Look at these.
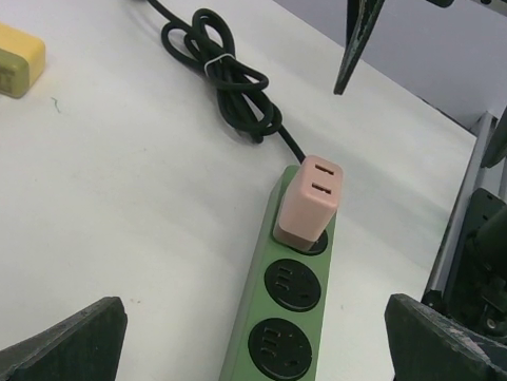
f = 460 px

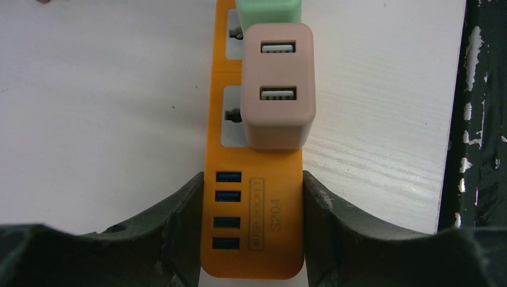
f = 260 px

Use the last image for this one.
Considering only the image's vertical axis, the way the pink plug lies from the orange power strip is up.
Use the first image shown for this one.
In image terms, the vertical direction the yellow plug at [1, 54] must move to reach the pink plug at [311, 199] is down.
